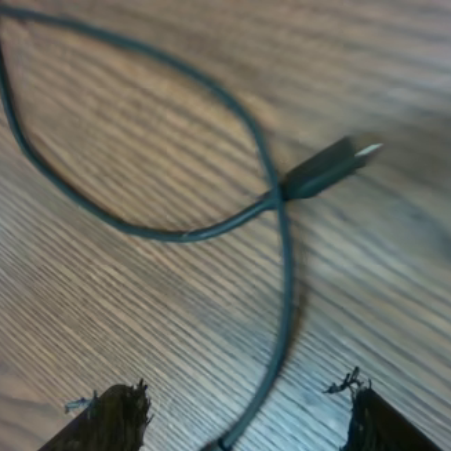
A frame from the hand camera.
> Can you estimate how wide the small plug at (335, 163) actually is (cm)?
1.1cm
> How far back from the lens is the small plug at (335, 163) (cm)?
14.4cm
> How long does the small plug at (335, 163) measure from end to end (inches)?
1.4in
